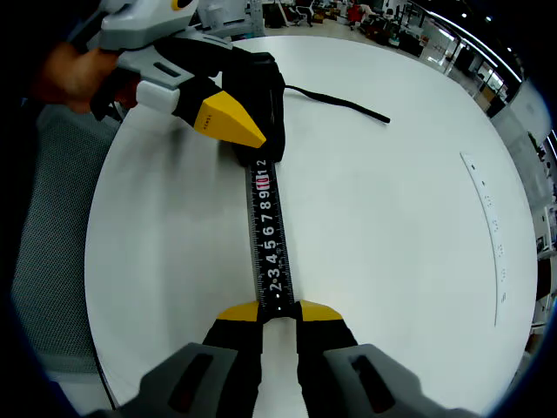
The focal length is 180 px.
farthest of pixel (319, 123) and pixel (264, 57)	pixel (319, 123)
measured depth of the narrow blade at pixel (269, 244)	4.9 inches
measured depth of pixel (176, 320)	4.6 inches
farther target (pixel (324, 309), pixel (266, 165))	pixel (266, 165)
